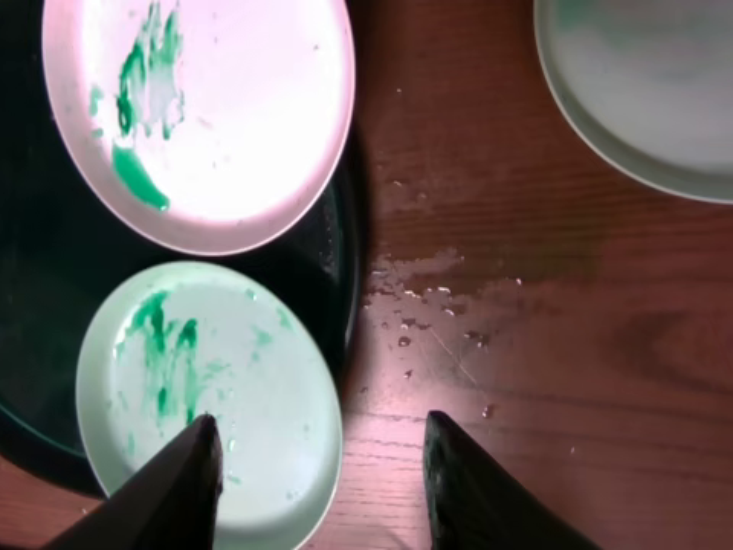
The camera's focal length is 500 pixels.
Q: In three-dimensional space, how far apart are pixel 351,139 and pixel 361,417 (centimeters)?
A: That's roughly 16.5 cm.
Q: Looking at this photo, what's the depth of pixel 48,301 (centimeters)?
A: Approximately 32.2 cm.
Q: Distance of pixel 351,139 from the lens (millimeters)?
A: 270 mm from the camera.
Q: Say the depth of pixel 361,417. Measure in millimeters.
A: That's 307 mm.
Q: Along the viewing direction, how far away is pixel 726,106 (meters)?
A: 0.240 m, roughly.
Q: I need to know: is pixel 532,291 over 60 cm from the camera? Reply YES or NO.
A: NO.
